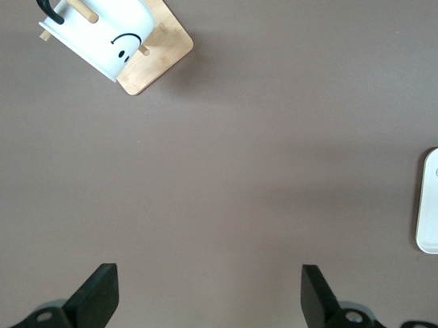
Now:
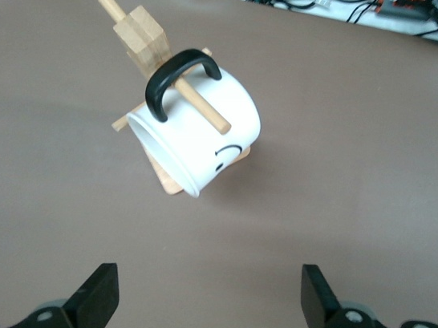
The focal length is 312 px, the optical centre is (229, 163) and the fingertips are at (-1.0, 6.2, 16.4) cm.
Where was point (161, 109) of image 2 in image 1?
[53, 12]
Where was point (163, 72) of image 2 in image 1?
out of view
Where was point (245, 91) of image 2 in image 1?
out of view
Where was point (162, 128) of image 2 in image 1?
[62, 29]
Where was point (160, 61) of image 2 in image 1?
out of view
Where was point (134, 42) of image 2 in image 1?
out of view
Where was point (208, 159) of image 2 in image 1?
[107, 48]
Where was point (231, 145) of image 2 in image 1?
[125, 34]
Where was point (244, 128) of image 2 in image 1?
[132, 18]
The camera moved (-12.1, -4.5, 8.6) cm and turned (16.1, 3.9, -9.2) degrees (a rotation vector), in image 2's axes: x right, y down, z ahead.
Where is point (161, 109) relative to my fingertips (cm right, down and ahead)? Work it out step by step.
In image 1: (53, 12)
Lens distortion: small
With the camera's turn undone = (53, 12) rotated by (-16.1, -3.9, 9.2) degrees = (62, 81)
Shift in x = 62 - 161 = -99 px
Pixels from centre = 62 - 229 = -167 px
Depth = (focal length * move right - pixels from centre * move ahead) / shift = (312 * (-12.1) - (-167) * 8.6) / (-99) = (-3775.2 - (-1436.2)) / (-99) = -2339 / (-99) = 23.6 cm
Right of the camera = (x - centre x) * depth / focal length = (161 - 229) * 23.6 / 312 = -5.1 cm
Down from the camera = (y - centre y) * depth / focal length = (109 - 163) * 23.6 / 312 = -4.1 cm
Offset = (right, down, depth) - fingertips = (-5.1, -4.1, 23.6) - (-1.0, 6.2, 16.4) = (-4.1, -10.3, 7.2) cm
Between the fingers? no
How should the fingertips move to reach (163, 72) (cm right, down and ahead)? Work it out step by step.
In image 1: out of view, so can't triangulate
Estimated depth ≈ 21.8 cm
Right of the camera = (x - centre x) * depth / focal length = (163 - 229) * 21.8 / 312 = -4.6 cm
Down from the camera = (y - centre y) * depth / focal length = (72 - 163) * 21.8 / 312 = -6.4 cm
Offset = (right, down, depth) - fingertips = (-4.6, -6.4, 21.8) - (-1.0, 6.2, 16.4) = (-3.6, -12.6, 5.4) cm
Between the fingers? no
